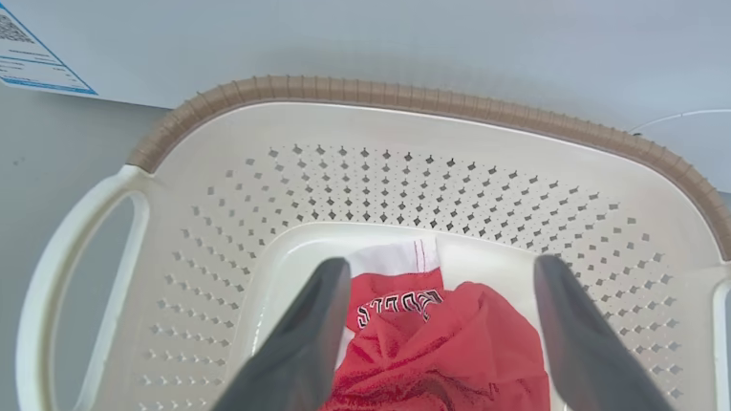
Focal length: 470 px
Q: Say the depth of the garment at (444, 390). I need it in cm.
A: about 26.4 centimetres
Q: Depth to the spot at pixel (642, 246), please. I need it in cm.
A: about 26.2 centimetres
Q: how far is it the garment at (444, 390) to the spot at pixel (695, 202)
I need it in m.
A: about 0.175 metres
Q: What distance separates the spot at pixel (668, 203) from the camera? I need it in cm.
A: about 23.4 centimetres
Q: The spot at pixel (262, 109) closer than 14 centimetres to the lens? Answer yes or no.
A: no
